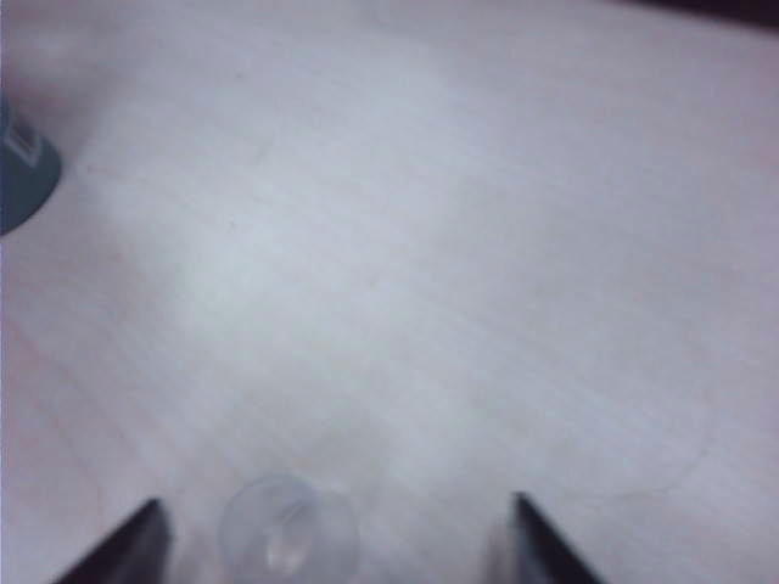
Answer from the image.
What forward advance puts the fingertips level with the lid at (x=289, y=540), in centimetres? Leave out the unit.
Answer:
1.4
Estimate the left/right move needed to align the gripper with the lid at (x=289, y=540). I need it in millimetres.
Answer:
15 left
